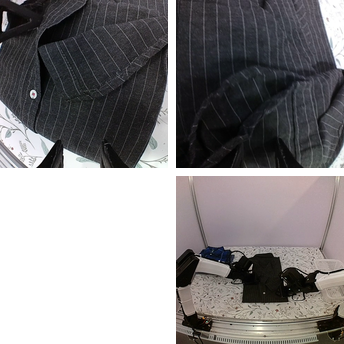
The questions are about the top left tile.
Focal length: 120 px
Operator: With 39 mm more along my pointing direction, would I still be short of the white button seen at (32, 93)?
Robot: yes
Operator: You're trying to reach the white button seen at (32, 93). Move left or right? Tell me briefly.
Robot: Confirmed: left.
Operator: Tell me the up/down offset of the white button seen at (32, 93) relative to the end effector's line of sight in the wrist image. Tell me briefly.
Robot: You need 12 mm up.
